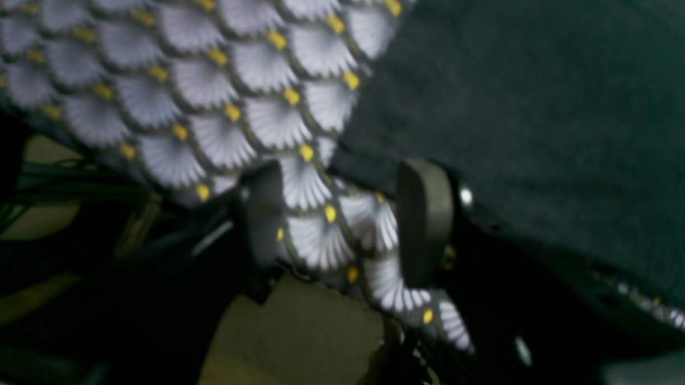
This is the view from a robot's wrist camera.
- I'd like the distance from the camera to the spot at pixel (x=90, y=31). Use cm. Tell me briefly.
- That's 14.8 cm.
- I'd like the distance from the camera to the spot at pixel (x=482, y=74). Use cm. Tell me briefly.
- That's 14.6 cm.
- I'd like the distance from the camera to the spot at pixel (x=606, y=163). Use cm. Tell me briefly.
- That's 14.3 cm.
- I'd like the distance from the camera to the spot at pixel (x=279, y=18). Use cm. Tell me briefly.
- That's 14.8 cm.
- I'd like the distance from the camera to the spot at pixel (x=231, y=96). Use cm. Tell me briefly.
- That's 14.7 cm.
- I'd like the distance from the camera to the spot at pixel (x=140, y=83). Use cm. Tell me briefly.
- That's 14.7 cm.
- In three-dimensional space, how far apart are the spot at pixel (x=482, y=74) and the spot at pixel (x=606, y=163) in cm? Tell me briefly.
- My estimate is 7.2 cm.
